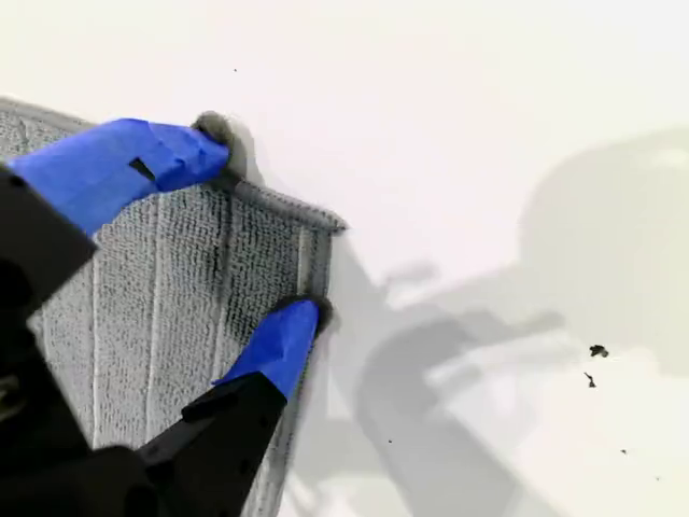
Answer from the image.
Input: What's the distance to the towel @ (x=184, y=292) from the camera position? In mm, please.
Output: I'd say 177 millimetres.
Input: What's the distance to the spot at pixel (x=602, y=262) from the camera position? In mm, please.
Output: I'd say 123 millimetres.
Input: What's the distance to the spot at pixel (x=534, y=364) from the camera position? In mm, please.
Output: I'd say 138 millimetres.
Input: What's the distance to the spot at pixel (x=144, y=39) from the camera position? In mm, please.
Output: I'd say 152 millimetres.
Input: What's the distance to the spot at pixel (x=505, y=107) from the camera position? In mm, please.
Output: I'd say 119 millimetres.
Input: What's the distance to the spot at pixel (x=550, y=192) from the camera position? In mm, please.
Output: I'd say 122 millimetres.
